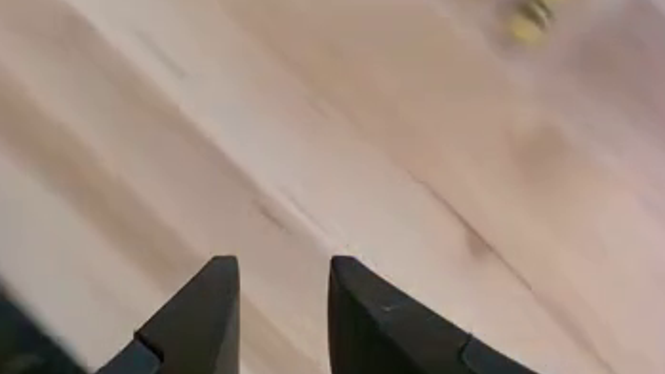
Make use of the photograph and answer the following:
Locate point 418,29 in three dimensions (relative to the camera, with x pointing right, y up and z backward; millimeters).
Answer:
(28, 54, -218)

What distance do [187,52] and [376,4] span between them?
0.243 ft

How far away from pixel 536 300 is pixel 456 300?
2.8cm

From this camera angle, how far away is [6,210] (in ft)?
0.913

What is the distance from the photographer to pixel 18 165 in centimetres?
26.9

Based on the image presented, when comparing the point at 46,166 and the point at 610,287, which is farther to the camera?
the point at 46,166

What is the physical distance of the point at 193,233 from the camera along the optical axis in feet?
0.857

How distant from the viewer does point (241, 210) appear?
25.3 centimetres

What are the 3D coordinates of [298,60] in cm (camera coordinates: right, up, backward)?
(-1.3, 4.7, -22.9)

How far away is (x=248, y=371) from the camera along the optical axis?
0.278 metres

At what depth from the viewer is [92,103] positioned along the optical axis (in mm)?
251

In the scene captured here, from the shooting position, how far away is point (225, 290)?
9.0cm

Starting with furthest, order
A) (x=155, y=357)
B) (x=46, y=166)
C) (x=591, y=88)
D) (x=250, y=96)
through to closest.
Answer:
(x=46, y=166)
(x=250, y=96)
(x=591, y=88)
(x=155, y=357)

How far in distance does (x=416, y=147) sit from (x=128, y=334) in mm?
163

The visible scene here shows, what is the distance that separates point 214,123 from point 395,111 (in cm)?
7.1

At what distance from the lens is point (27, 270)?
0.287m

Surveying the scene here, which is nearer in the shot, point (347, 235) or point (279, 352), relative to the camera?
point (347, 235)

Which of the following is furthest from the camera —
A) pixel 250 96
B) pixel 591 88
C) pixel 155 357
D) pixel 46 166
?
pixel 46 166

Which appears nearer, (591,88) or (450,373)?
(450,373)

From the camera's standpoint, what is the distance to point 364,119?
0.231 m

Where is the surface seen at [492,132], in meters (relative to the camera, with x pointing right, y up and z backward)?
(0.054, 0.019, -0.224)

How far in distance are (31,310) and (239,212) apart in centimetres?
13.1

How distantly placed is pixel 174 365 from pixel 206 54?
7.31 inches
